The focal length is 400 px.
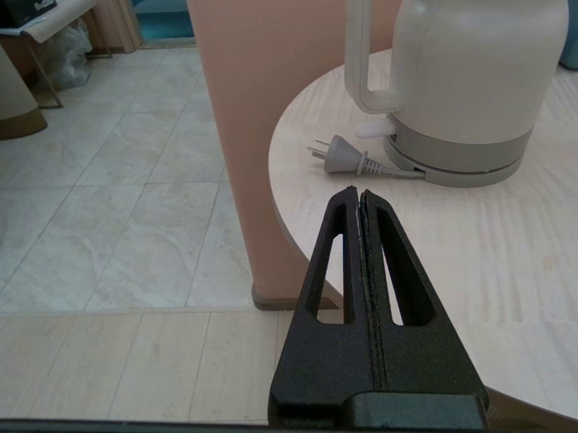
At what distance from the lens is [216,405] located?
102.9 centimetres

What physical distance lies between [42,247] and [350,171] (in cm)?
143.7

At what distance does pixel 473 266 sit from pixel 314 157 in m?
0.20

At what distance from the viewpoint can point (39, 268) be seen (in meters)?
1.42

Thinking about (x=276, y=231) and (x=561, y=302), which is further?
(x=276, y=231)

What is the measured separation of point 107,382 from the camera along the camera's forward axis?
1.10 meters

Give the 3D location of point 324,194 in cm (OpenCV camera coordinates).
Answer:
(3.5, -2.1, 38.5)

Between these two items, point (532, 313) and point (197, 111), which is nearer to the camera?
point (532, 313)

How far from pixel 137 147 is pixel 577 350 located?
6.338 feet

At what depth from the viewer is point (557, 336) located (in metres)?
0.26

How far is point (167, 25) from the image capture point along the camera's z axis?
9.936 ft

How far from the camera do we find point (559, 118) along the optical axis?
0.46 metres

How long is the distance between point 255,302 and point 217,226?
1.287ft

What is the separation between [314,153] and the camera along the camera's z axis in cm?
40.1

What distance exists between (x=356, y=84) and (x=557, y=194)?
0.22m

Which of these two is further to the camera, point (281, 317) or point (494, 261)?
point (281, 317)

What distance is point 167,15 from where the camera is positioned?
3155 millimetres

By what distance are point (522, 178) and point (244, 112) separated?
21.30 inches

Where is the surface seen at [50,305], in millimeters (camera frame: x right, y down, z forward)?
(-735, 278, 1301)

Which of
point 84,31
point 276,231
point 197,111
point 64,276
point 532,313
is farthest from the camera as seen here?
point 84,31

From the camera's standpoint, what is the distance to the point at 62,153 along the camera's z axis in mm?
1923

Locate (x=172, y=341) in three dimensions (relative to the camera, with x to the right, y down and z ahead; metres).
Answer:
(-0.329, 0.357, 1.168)

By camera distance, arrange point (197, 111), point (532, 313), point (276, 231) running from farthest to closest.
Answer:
point (197, 111), point (276, 231), point (532, 313)
